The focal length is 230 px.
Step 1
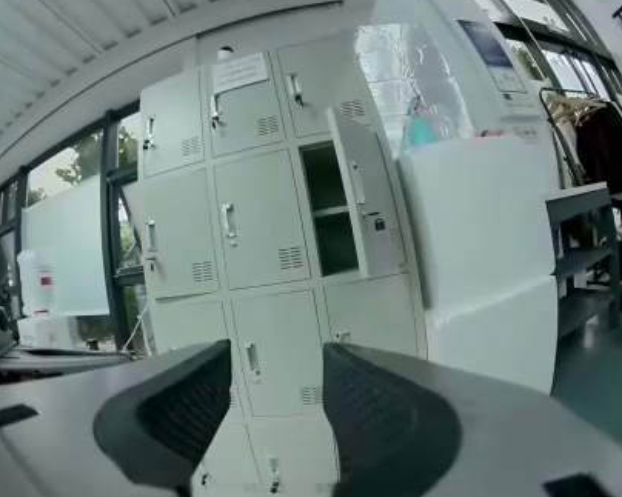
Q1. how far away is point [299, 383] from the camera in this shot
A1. ~0.73 meters

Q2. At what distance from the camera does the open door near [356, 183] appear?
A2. ~0.55 meters

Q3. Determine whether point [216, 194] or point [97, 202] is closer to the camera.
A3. Point [216, 194]

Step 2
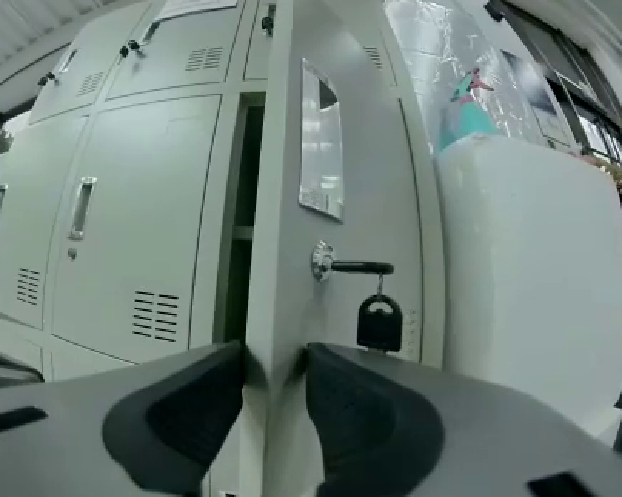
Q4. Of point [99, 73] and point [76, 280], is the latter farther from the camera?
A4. No

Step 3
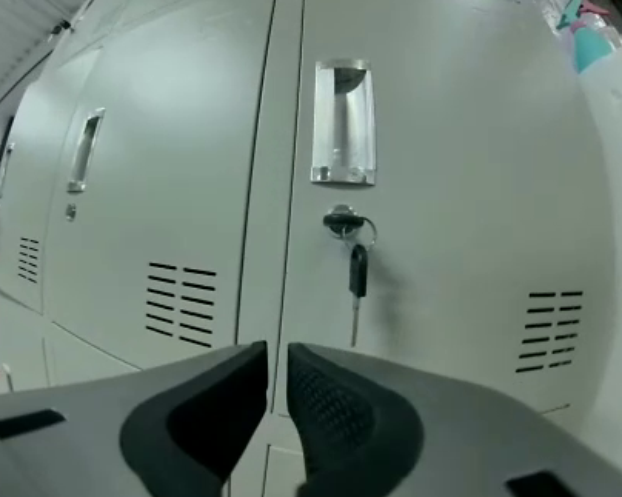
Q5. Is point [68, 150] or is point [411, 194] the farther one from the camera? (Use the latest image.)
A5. Point [68, 150]

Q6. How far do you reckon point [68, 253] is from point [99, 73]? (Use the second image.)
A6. ~0.43 meters

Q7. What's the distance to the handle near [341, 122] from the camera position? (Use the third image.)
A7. ~0.16 meters

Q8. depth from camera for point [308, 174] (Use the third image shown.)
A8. ~0.17 meters

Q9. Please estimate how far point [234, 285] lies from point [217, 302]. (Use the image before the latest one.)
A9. ~0.04 meters

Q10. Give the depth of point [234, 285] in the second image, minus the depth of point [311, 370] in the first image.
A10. -0.43 meters

